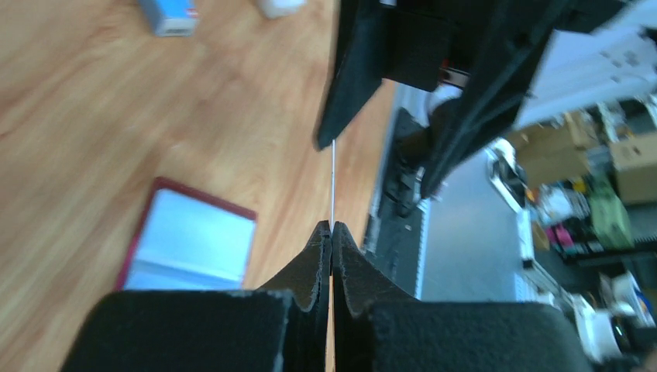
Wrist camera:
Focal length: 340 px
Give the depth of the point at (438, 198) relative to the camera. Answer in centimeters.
62.5cm
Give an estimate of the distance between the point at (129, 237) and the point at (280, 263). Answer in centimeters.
14.6cm
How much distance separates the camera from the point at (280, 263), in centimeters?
35.9cm
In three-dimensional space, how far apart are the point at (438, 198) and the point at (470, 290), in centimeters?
17.6cm
